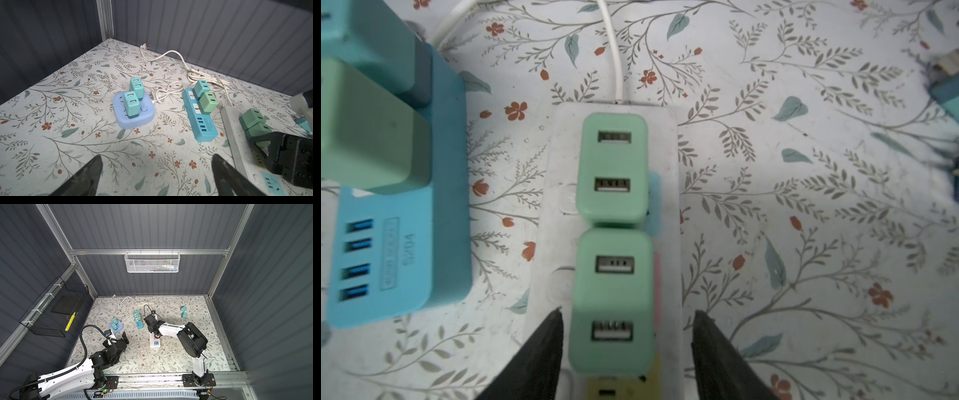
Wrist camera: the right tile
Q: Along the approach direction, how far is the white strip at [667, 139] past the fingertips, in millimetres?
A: approx. 74 mm
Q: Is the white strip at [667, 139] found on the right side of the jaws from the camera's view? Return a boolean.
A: true
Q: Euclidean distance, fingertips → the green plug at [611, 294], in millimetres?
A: approx. 33 mm
